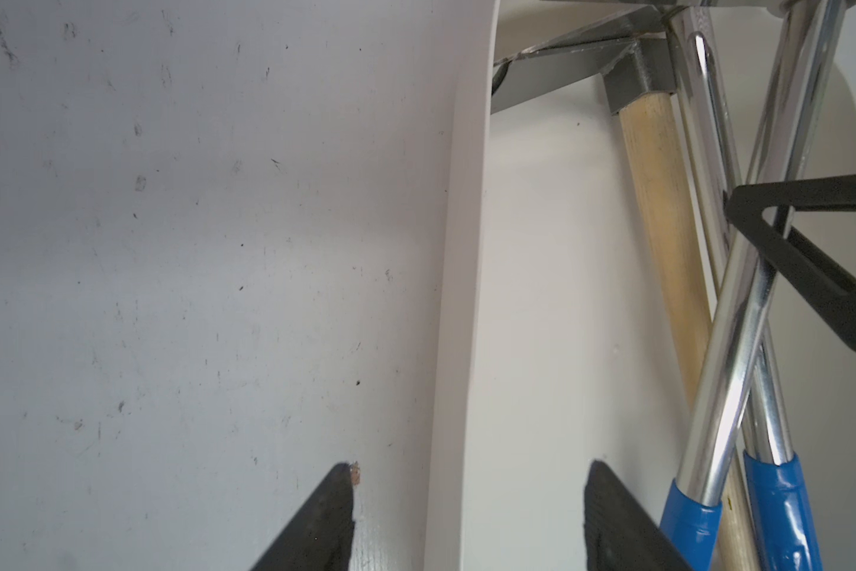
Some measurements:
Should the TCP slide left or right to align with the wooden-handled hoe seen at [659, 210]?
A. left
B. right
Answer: B
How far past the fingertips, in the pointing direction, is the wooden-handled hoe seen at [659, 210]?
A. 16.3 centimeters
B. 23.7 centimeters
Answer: A
